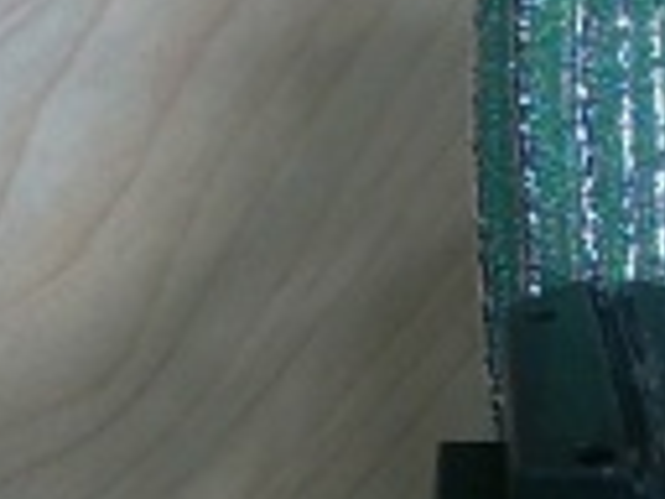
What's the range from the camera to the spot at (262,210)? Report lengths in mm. 158
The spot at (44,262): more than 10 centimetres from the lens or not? yes
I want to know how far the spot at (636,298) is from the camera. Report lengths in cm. 11.2
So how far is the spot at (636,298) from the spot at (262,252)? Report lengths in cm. 6.1
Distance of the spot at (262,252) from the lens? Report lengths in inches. 6.2
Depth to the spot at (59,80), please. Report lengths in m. 0.156
